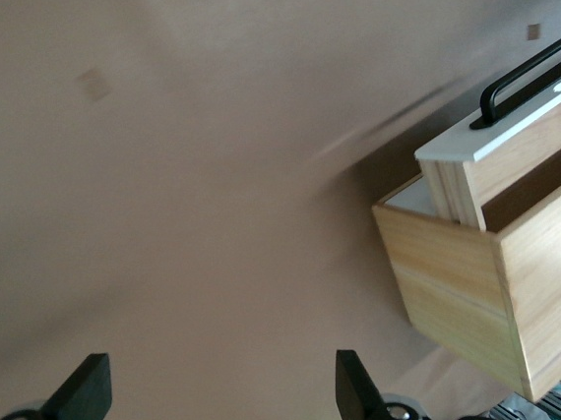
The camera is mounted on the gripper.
if the hand moves 54 cm straight ahead, does it still fall short of the handle
Answer:
nope
Do the fingers need to come up or go down in the wrist cam's view to aim at the handle?
Answer:
Go up to aim at the handle.
What's the horizontal offset of the handle from the tool tip in this view?
Answer:
Roughly 27.4 cm right.
